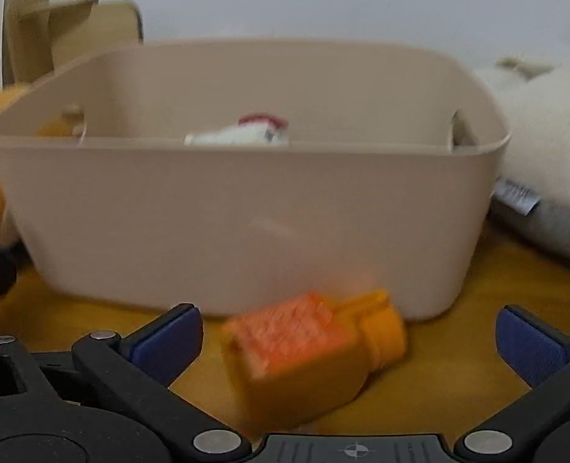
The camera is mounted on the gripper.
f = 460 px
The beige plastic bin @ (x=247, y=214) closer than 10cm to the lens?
No
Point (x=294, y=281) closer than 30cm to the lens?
Yes
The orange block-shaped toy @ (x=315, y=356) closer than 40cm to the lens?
Yes
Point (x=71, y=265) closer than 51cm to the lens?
Yes
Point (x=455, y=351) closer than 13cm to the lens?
No
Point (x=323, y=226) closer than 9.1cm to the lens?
No
